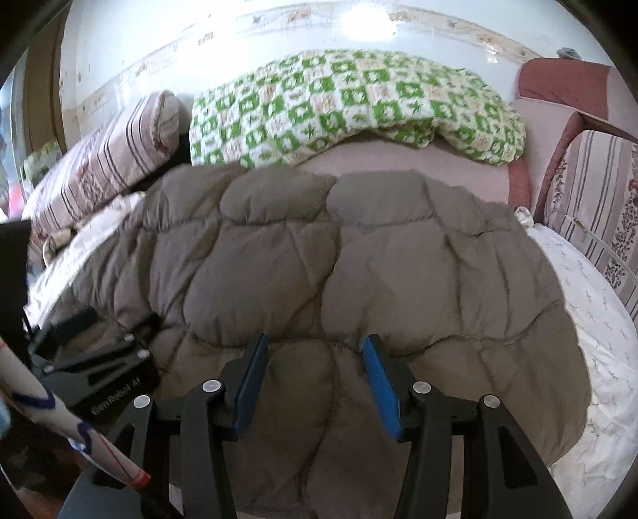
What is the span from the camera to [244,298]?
0.148 metres

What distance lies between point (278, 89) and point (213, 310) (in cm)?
41.3

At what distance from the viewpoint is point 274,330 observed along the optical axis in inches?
5.69

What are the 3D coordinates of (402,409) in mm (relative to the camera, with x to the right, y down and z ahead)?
(28, 43, 67)

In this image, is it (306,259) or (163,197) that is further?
(163,197)

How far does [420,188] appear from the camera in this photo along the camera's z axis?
19.5 cm

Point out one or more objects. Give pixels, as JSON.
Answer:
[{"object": "striped cushion", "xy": [598, 208]}]

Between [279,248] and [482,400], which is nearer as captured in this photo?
[482,400]

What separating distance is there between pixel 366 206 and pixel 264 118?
0.318m

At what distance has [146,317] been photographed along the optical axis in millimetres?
155

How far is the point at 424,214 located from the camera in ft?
0.592

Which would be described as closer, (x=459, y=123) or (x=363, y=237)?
(x=363, y=237)

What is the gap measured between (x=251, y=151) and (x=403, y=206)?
0.321 m

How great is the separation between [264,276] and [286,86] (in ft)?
1.282

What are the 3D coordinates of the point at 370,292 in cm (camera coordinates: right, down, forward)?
(3.4, 1.0, 14.9)

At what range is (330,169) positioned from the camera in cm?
42.6

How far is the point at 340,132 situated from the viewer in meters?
0.359

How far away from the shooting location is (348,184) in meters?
0.208
